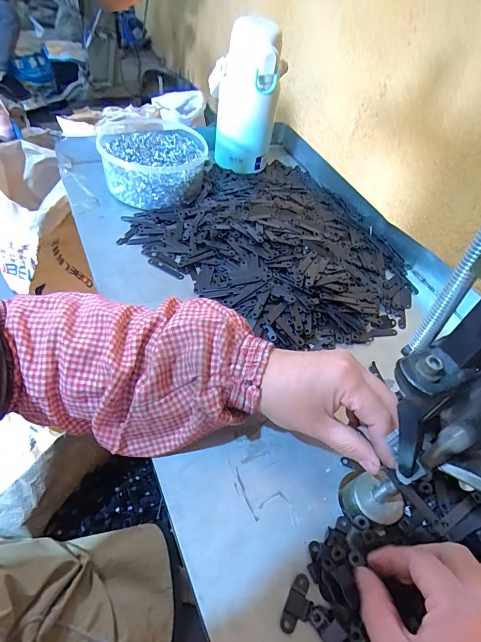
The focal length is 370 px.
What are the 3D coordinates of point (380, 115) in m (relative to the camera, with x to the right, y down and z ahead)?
(0.535, -0.783, 1.399)

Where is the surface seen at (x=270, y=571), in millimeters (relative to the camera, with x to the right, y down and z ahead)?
(22, 179, 262)

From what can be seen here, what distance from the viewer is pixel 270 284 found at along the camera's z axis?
0.42 metres

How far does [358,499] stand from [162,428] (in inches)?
6.53

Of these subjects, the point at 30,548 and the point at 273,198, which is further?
the point at 273,198

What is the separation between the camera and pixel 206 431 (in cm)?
30.6

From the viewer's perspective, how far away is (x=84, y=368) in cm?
28.7

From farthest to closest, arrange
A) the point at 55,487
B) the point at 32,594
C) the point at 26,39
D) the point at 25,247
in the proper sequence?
the point at 26,39
the point at 25,247
the point at 55,487
the point at 32,594

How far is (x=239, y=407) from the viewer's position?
29.3 centimetres

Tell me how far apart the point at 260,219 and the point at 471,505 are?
375mm

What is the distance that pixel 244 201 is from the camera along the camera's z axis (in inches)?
20.80

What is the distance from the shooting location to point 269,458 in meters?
0.32

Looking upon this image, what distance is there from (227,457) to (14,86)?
2706 mm

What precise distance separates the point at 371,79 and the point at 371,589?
161.7cm

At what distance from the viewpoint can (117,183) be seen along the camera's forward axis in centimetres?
51.1

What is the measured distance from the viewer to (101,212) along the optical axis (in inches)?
19.97

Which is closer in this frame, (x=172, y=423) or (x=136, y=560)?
(x=172, y=423)

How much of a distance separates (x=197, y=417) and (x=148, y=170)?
1.172 feet

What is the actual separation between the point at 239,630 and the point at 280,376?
165 mm

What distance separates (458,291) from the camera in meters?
0.19

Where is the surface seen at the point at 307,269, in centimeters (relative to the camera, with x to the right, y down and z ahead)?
(7.9, -6.1, 43.2)

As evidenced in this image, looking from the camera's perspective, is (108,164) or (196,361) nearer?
(196,361)

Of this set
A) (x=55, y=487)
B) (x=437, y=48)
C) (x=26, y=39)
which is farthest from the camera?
(x=26, y=39)
